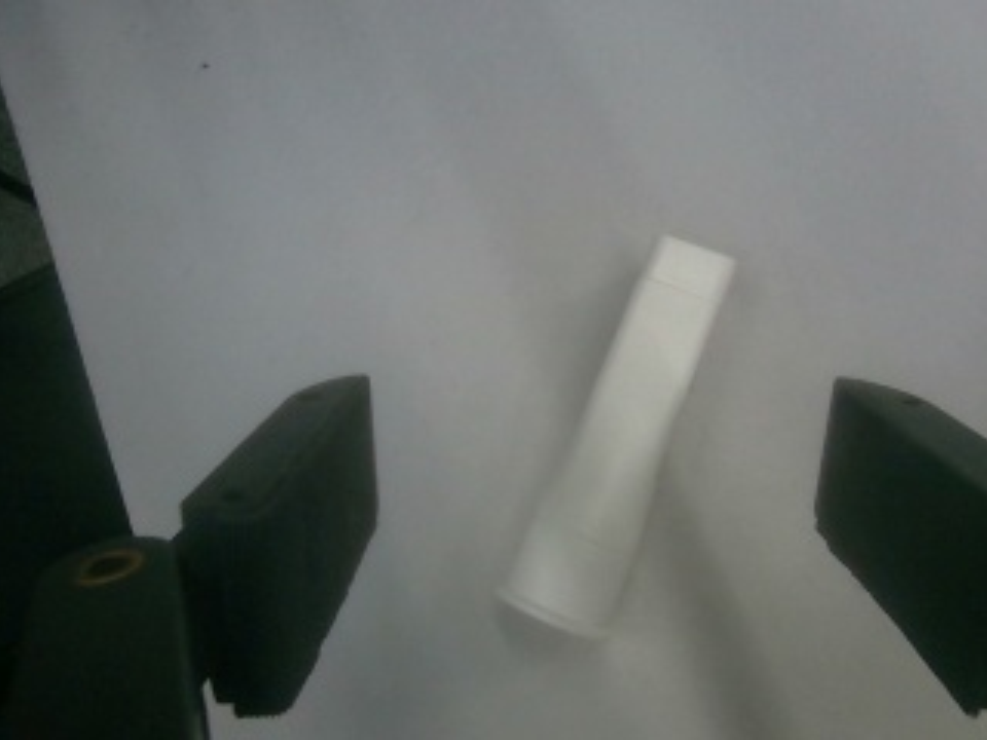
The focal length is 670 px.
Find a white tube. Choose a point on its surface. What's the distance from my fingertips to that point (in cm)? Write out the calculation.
Where the fingertips would meet: at (588, 408), depth ~ 11.2 cm
White tube: at (624, 448), depth ~ 14.5 cm
Forward = object depth - fingertip depth = 14.5 - 11.2 = 3.3 cm
Right of the fingertips ~ 1.0 cm
Down from the fingertips ~ 1.1 cm
Distance = sqrt(forward**2 + right**2 + down**2) = sqrt(3.3**2 + 1.0**2 + 1.1**2) = 3.6 cm
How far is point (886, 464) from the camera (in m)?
0.086
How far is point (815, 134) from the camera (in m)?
0.180
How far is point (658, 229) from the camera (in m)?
0.178
